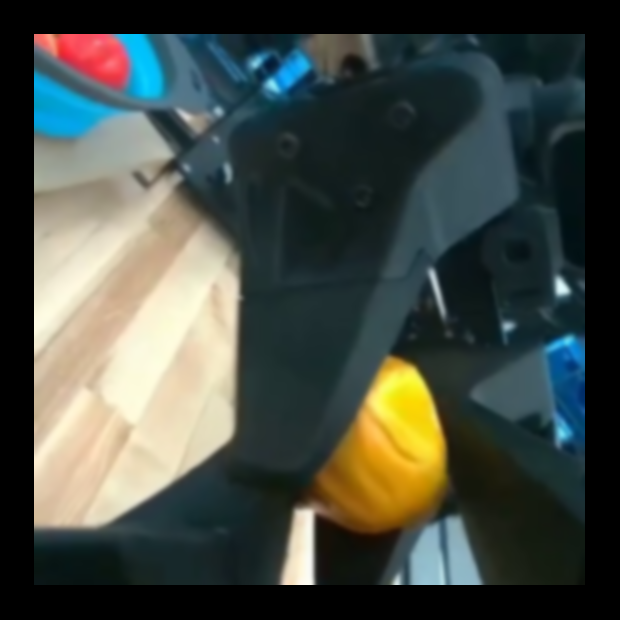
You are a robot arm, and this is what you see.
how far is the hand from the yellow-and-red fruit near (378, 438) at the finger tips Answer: 2.1 cm.
